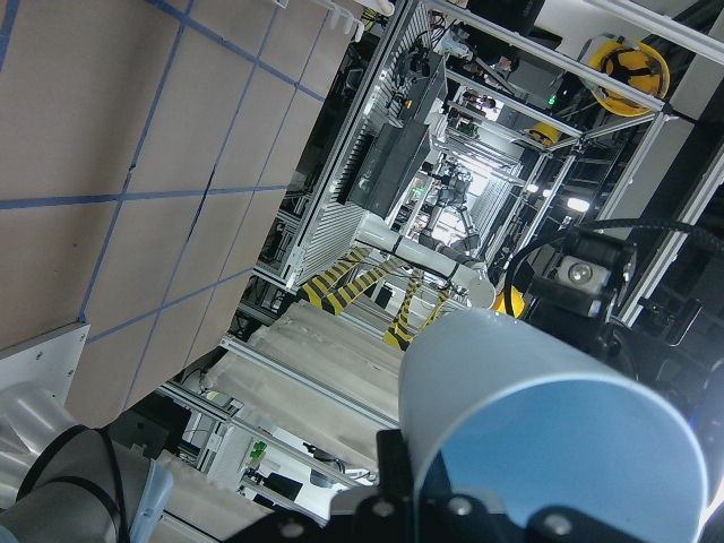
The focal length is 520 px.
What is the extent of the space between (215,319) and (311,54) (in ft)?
2.260

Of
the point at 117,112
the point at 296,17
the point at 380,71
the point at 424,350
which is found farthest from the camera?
the point at 380,71

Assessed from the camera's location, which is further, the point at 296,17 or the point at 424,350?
the point at 296,17

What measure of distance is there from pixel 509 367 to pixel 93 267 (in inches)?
27.88

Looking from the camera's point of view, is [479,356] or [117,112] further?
[117,112]

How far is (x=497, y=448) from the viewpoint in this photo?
19.5cm

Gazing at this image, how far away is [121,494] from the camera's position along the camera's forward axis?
584 mm

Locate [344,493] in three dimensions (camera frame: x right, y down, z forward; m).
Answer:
(-0.005, 0.054, 0.130)

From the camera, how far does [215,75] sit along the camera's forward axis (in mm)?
771

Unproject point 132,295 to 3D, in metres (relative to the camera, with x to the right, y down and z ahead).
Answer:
(-0.381, 0.036, 0.861)

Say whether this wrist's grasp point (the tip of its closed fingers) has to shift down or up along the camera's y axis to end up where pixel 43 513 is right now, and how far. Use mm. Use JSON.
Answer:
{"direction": "down", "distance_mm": 178}

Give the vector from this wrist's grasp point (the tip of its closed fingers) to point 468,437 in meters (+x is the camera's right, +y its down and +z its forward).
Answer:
(0.027, 0.005, 0.040)

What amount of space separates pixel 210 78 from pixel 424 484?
0.758 m

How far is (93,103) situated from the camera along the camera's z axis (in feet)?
1.843

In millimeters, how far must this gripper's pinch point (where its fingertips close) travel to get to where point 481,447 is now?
49

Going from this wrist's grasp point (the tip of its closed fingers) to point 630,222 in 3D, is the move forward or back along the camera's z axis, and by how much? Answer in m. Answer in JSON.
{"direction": "forward", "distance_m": 0.213}

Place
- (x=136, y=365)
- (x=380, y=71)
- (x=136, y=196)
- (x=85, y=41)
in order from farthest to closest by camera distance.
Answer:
1. (x=380, y=71)
2. (x=136, y=365)
3. (x=136, y=196)
4. (x=85, y=41)

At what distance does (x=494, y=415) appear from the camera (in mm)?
202

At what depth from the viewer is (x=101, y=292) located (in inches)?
29.98

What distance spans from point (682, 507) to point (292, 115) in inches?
44.79

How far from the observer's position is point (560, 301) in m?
0.226

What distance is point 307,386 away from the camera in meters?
1.845

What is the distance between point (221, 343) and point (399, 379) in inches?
56.51

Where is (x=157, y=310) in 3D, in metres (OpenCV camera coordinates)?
(-0.389, 0.069, 0.985)

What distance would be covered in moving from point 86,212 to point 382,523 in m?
0.646

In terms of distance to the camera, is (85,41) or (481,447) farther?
(85,41)

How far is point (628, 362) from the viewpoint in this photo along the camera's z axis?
275 millimetres
